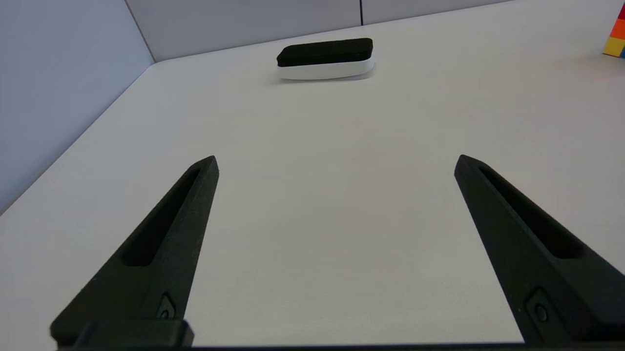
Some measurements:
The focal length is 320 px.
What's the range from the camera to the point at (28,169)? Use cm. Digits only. 34.8
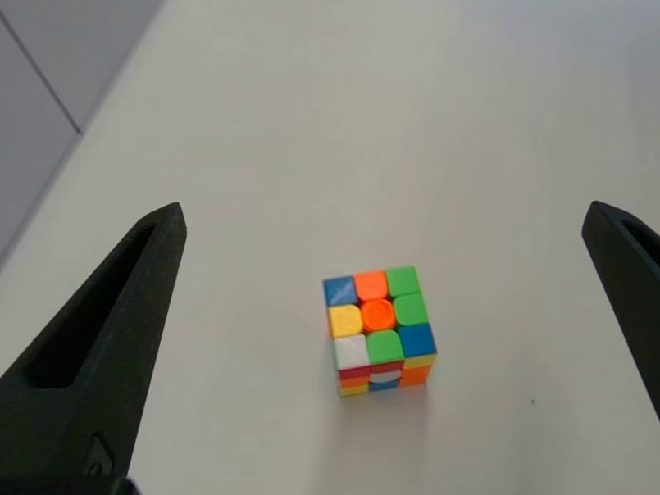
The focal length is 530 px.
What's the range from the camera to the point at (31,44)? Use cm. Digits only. 39.3
